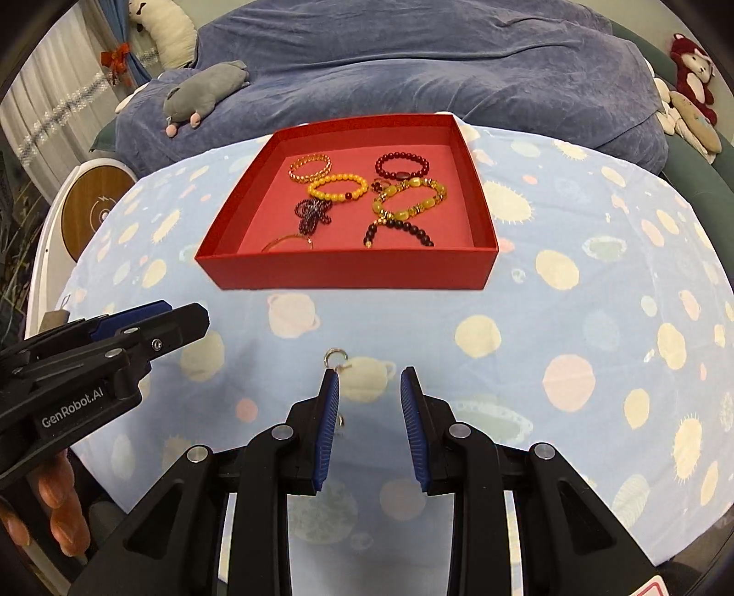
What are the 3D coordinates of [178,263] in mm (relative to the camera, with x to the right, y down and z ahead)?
(-230, -55, 287)

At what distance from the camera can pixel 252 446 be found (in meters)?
0.070

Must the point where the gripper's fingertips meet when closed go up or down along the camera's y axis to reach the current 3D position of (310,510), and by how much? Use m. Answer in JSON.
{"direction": "down", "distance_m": 0.098}

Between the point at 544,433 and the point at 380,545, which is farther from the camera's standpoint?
the point at 544,433

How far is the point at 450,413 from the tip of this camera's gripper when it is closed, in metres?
0.047

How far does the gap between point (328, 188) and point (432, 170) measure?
0.125 m

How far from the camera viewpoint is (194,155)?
820 millimetres

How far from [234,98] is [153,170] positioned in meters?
0.472

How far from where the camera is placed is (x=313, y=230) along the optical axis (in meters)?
0.271

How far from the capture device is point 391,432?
174 mm

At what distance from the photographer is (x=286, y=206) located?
0.991 feet

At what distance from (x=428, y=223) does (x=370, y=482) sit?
0.224 meters

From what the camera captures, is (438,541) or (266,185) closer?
(438,541)

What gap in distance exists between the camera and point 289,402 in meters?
0.192

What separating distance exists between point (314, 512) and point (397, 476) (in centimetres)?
6.1

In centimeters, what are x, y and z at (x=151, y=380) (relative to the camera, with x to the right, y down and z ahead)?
(-21.4, 7.1, 21.4)

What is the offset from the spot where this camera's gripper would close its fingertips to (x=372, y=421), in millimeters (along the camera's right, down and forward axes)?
(1, 38, 50)

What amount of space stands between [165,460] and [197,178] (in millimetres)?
443

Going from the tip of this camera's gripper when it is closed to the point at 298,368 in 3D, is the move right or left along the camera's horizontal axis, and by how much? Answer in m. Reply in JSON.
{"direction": "left", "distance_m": 0.053}

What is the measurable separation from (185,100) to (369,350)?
3.854 ft

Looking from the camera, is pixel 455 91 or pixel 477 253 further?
pixel 455 91

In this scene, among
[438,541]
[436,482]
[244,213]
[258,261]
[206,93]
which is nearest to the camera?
[436,482]

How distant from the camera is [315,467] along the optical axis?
6.9cm

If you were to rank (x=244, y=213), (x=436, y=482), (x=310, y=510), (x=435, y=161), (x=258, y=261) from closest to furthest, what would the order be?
(x=436, y=482) < (x=310, y=510) < (x=258, y=261) < (x=244, y=213) < (x=435, y=161)

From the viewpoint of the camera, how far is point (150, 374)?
0.217 metres

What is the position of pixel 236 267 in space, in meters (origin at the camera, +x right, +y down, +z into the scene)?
(-0.110, -0.034, 0.217)

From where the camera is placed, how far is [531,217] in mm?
250
